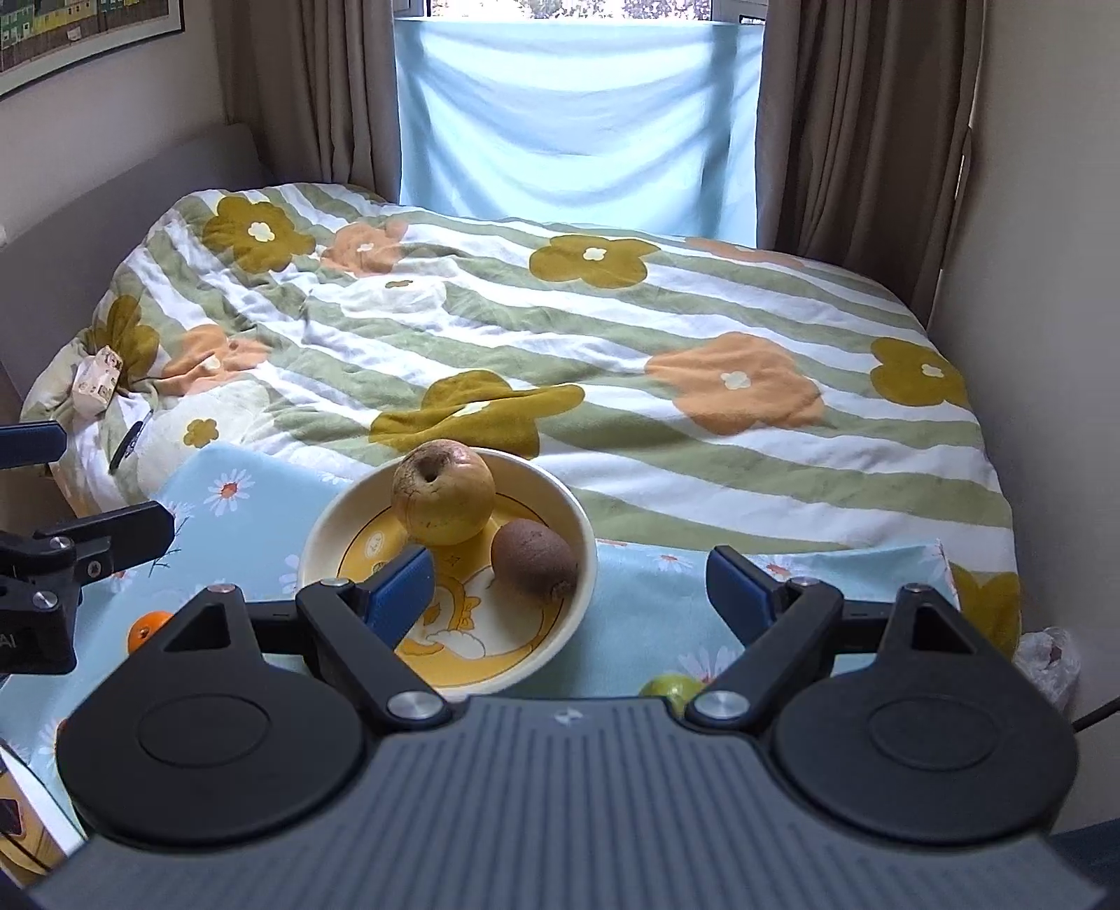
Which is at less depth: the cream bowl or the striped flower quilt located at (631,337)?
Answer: the cream bowl
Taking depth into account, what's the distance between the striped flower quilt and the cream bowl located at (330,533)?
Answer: 659 millimetres
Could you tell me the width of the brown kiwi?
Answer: 59 millimetres
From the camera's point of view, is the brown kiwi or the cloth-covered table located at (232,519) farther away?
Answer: the cloth-covered table
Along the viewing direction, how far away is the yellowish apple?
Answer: 321 millimetres
